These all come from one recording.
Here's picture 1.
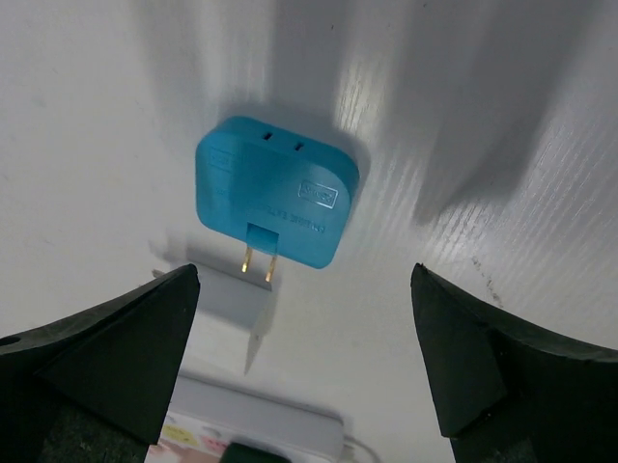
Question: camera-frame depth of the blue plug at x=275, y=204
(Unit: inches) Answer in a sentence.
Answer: The z-distance from the camera to the blue plug at x=275, y=204 is 6.0 in.

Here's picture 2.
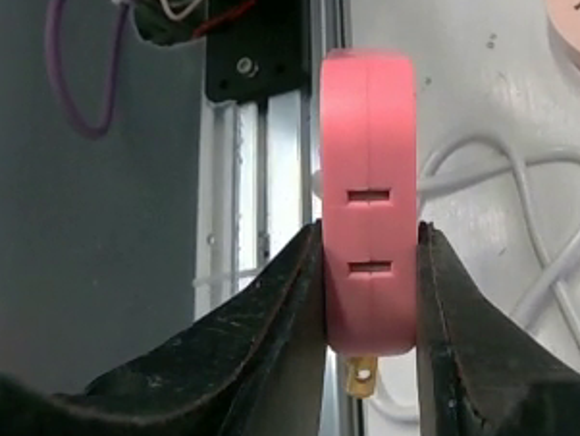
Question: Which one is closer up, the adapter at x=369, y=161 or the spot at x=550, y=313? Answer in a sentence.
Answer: In this photo, of the adapter at x=369, y=161 and the spot at x=550, y=313, the one closer to the camera is the adapter at x=369, y=161.

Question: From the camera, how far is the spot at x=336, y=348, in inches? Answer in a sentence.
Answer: From the lens, the spot at x=336, y=348 is about 3.4 in away.

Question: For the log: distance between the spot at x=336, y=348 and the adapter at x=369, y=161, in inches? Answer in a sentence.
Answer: The adapter at x=369, y=161 lies at a distance from the spot at x=336, y=348 of about 1.9 in.

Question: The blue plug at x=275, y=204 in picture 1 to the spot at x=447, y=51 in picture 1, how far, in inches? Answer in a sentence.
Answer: The distance separating the blue plug at x=275, y=204 in picture 1 and the spot at x=447, y=51 in picture 1 is roughly 3.2 in.

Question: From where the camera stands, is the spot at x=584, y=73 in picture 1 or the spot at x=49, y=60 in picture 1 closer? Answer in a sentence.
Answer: Measured from the camera, the closer of the spot at x=584, y=73 in picture 1 and the spot at x=49, y=60 in picture 1 is the spot at x=584, y=73 in picture 1.

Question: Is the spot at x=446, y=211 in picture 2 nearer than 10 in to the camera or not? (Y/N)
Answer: N

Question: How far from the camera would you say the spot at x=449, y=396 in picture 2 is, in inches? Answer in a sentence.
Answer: The spot at x=449, y=396 in picture 2 has a depth from the camera of 1.3 in.

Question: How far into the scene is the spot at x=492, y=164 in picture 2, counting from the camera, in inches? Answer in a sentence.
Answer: The distance from the camera to the spot at x=492, y=164 in picture 2 is 14.6 in.

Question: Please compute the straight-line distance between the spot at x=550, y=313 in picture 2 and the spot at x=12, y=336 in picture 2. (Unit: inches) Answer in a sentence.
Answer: The straight-line distance between the spot at x=550, y=313 in picture 2 and the spot at x=12, y=336 in picture 2 is 13.7 in.

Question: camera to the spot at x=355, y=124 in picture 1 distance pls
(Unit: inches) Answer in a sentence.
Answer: As far as I can tell, the spot at x=355, y=124 in picture 1 is 5.5 in from the camera.

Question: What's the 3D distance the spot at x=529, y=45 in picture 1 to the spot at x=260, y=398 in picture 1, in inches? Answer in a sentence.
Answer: The segment joining the spot at x=529, y=45 in picture 1 and the spot at x=260, y=398 in picture 1 has a length of 11.4 in.

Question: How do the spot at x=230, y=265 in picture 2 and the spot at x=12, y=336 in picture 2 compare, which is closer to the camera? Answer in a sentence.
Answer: Of the spot at x=230, y=265 in picture 2 and the spot at x=12, y=336 in picture 2, nearest the camera position is the spot at x=230, y=265 in picture 2.

